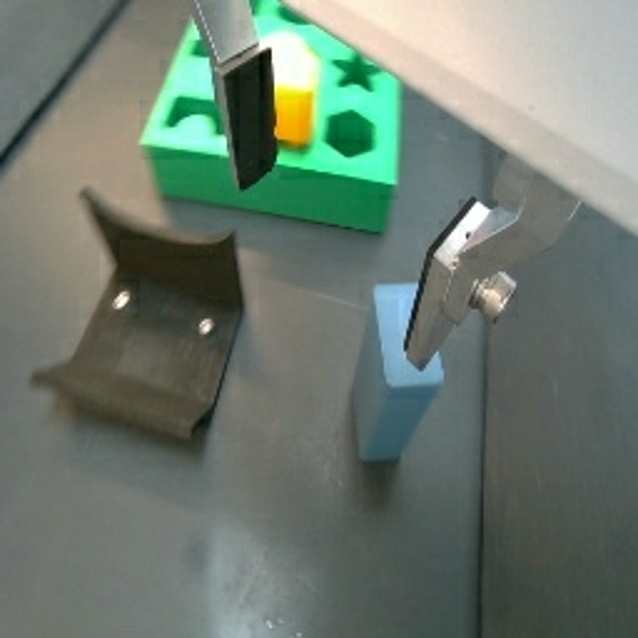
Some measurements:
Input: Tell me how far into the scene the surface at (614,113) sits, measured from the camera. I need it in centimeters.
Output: Roughly 6 cm
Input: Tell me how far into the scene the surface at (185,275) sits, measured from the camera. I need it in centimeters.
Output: Roughly 32 cm
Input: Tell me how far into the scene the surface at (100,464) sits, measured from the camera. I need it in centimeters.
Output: Roughly 28 cm
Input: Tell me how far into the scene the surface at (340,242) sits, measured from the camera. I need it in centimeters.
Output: Roughly 38 cm
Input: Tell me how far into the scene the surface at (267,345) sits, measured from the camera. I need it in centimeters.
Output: Roughly 33 cm
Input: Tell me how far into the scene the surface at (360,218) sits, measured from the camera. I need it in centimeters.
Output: Roughly 37 cm
